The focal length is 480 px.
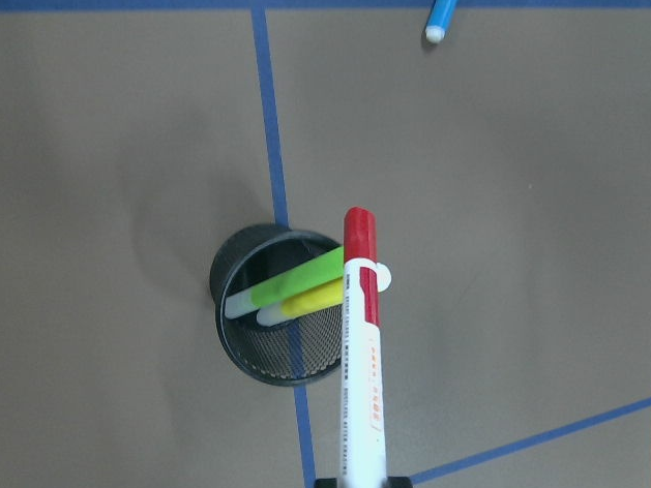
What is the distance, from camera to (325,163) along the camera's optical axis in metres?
0.367

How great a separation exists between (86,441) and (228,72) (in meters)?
0.279

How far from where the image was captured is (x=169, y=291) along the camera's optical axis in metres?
0.343

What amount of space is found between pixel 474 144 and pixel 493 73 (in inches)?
2.36

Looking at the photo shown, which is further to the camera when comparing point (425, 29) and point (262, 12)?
point (425, 29)

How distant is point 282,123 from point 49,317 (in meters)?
0.209

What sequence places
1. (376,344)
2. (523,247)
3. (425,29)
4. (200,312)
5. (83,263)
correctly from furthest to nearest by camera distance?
(523,247)
(425,29)
(200,312)
(83,263)
(376,344)

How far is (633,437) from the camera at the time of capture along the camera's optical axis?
1.678 feet

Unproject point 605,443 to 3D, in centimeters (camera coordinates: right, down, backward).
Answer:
(29.4, 20.9, -49.9)

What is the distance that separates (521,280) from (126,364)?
0.338m

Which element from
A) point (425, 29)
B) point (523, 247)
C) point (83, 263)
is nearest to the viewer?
point (83, 263)

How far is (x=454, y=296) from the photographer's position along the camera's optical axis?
0.418 meters

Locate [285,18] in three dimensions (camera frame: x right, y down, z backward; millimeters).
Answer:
(-29, -161, -344)

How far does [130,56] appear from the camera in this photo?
31.7 cm

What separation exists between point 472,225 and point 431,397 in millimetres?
156

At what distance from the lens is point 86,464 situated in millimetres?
341

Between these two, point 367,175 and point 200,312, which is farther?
point 367,175

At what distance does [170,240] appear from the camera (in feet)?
1.112

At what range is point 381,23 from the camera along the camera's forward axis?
0.366 m

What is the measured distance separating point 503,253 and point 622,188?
145mm

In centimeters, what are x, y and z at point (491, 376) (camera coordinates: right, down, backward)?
(15.3, 12.3, -44.1)

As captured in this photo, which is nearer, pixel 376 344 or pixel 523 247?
pixel 376 344

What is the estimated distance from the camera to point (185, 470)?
0.363 meters
